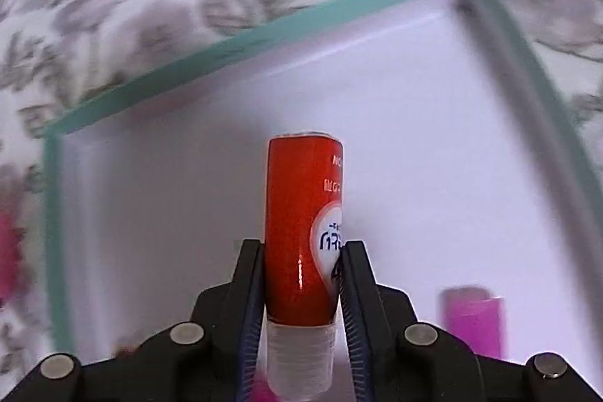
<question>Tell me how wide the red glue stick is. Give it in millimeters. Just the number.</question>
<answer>18</answer>
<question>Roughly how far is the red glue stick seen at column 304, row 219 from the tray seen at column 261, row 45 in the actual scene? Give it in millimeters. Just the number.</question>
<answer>108</answer>
